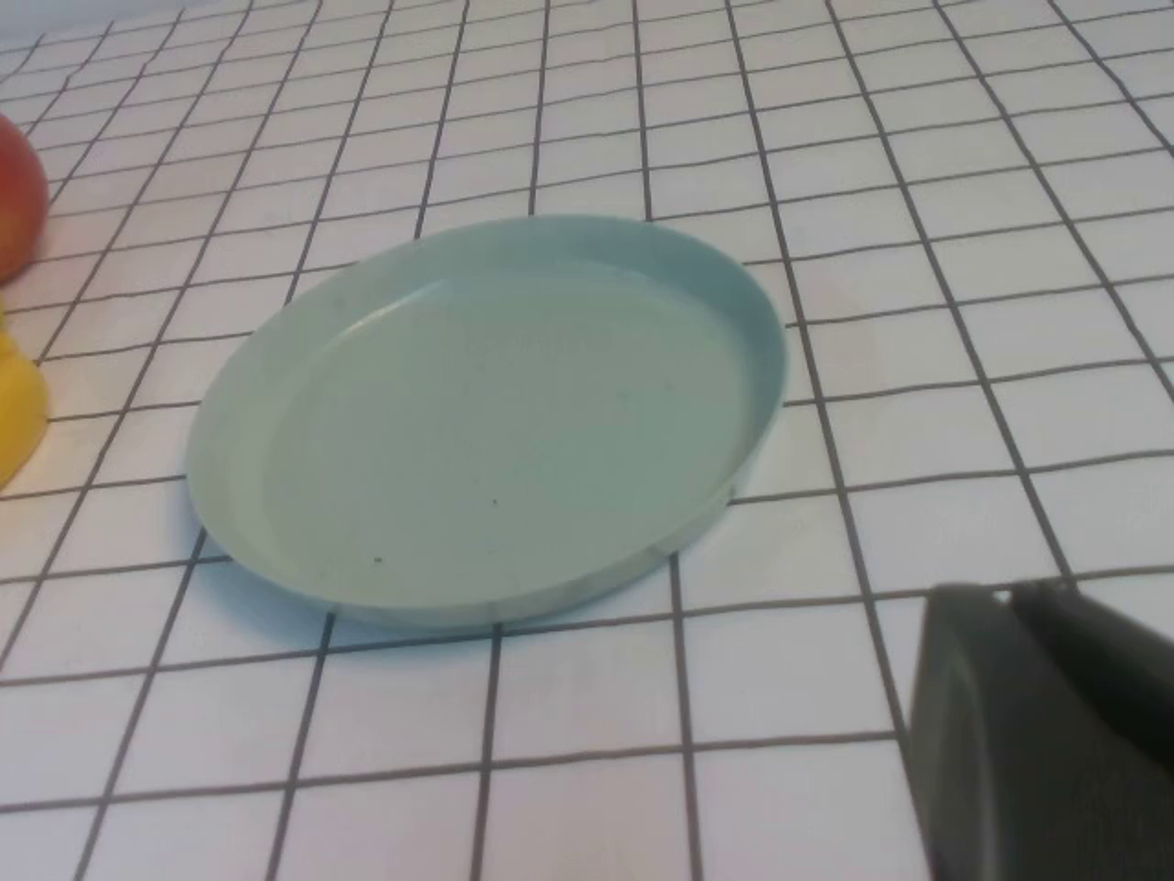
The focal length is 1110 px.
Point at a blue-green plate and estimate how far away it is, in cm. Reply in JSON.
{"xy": [507, 412], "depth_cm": 38.6}
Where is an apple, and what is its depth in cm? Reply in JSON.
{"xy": [26, 211], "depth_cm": 50.2}
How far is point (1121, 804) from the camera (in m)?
0.069
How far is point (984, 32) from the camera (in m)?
0.573
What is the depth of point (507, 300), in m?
0.435
